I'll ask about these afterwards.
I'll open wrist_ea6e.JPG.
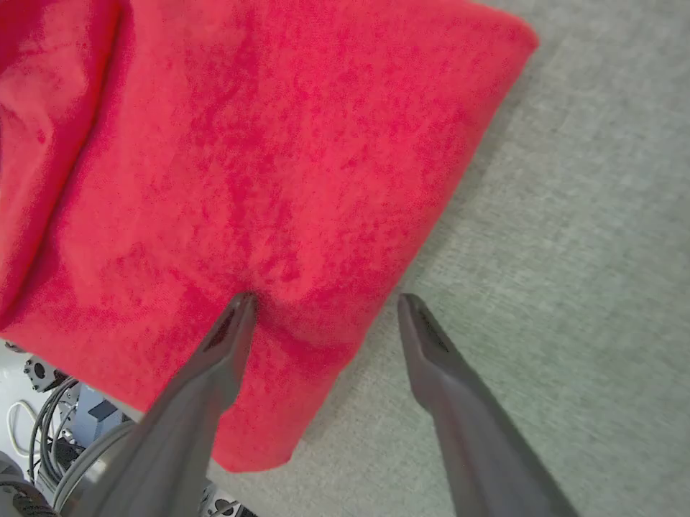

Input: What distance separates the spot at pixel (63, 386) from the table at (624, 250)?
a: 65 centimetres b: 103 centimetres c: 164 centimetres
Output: a
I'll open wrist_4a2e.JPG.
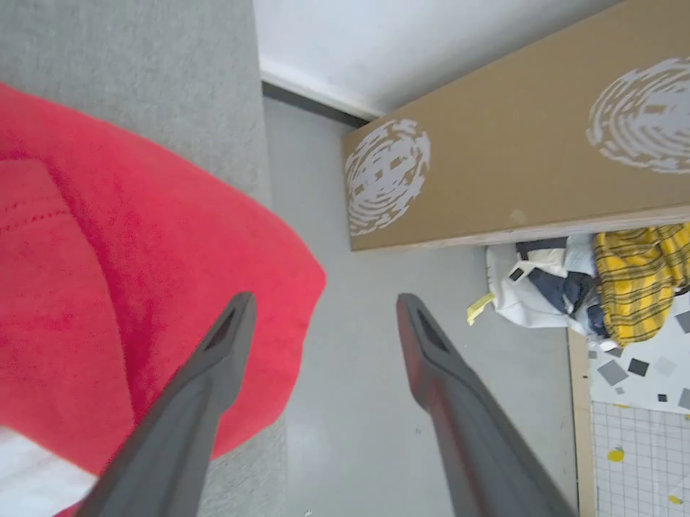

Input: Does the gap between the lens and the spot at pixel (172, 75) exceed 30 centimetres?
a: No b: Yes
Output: a
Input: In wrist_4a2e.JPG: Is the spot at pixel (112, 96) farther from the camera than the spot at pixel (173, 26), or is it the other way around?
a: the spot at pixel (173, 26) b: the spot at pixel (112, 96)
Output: a
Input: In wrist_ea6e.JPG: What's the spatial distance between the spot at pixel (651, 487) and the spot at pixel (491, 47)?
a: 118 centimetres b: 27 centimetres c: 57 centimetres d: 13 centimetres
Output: d
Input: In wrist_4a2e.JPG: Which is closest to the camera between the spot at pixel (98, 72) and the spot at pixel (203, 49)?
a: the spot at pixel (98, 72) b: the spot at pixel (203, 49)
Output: a
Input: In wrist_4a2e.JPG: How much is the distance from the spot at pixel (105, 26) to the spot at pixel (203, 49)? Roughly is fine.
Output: 5 centimetres
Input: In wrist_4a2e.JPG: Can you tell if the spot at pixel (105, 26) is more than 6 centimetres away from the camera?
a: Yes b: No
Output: a
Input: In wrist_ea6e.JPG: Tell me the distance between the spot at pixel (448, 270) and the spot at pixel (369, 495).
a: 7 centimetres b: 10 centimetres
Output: b
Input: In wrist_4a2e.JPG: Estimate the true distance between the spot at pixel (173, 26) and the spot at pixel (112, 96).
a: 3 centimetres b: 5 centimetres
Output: b
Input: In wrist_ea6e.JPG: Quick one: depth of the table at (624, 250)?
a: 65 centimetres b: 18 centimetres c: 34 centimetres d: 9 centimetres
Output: d
